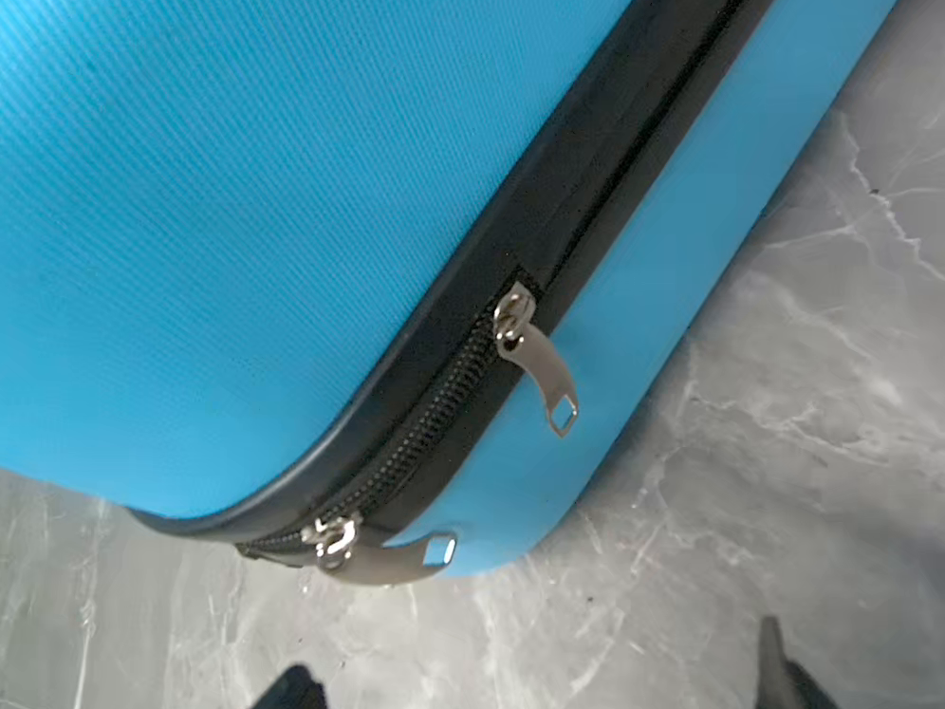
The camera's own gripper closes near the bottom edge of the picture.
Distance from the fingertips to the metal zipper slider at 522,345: 6.3 cm.
